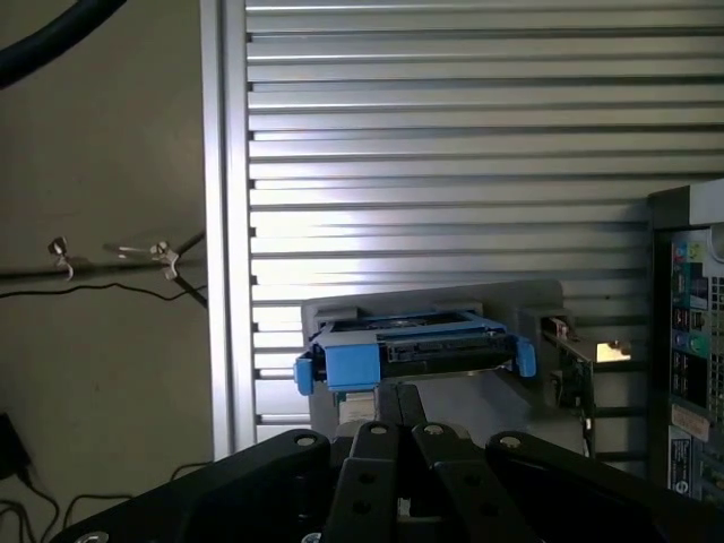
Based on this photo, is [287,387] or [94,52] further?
[94,52]

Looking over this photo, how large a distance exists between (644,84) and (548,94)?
0.079 metres

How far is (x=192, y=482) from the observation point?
0.287 ft

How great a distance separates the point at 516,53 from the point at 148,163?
3.897 feet

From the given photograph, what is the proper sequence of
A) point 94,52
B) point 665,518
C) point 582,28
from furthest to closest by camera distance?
point 94,52 > point 582,28 > point 665,518

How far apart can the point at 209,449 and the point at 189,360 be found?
270mm

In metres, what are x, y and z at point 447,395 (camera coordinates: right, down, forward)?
(0.071, 0.099, 0.368)

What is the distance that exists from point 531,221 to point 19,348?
1.529 meters

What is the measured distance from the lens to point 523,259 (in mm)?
373

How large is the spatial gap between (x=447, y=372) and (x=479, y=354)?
0.059 ft

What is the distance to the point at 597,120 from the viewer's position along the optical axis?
0.365m

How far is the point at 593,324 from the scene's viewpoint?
1.228 feet

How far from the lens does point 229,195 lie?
37.7 cm

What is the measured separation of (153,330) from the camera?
1296 mm

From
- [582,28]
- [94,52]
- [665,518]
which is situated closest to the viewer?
[665,518]

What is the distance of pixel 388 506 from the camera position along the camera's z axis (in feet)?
0.251

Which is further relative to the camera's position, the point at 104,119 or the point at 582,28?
the point at 104,119

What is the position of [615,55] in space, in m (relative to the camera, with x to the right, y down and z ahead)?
(0.209, -0.181, 0.362)

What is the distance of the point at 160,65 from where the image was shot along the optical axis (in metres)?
1.264

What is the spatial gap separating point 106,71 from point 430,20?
1270mm

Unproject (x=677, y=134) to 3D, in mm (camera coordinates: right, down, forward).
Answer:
(261, -118, 364)

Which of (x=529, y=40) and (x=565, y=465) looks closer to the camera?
(x=565, y=465)

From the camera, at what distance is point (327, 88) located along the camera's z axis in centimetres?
36.9
